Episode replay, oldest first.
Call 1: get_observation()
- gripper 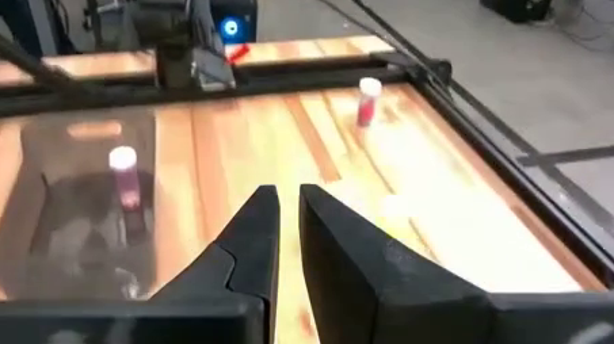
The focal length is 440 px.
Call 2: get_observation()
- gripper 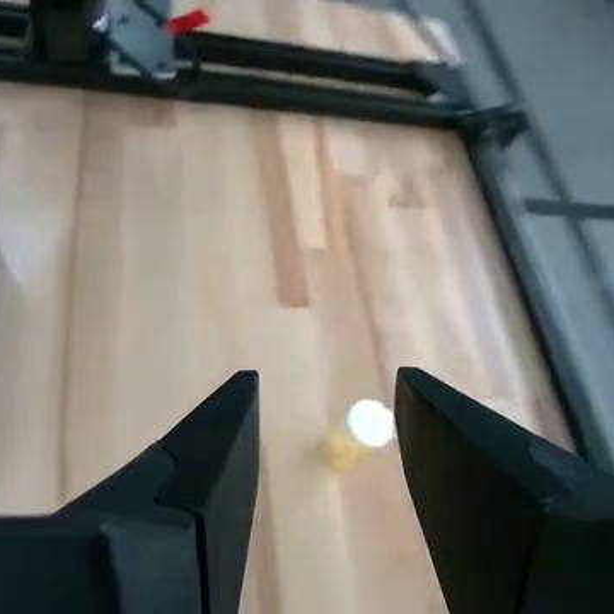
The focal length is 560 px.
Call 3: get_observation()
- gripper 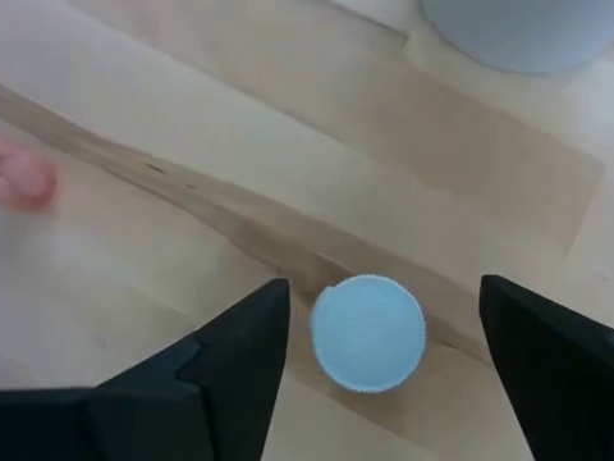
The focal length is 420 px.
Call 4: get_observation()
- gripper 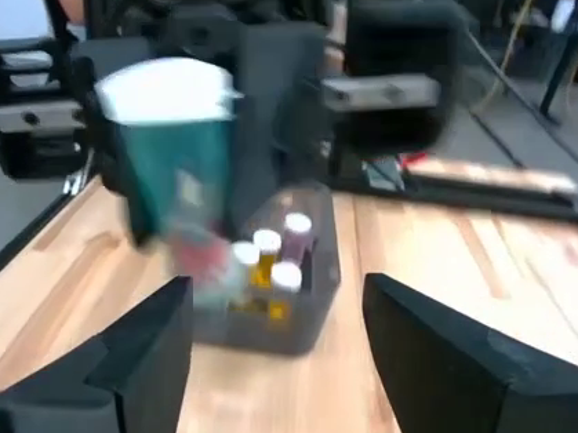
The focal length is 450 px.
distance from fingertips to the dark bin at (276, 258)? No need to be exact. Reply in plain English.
0.32 m, roughly.
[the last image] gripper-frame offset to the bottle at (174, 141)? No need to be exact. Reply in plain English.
0.03 m to the left, 0.04 m up and 0.00 m back in the gripper frame.
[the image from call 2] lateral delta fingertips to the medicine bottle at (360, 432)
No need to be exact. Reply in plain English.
I'd say 0.03 m to the right.
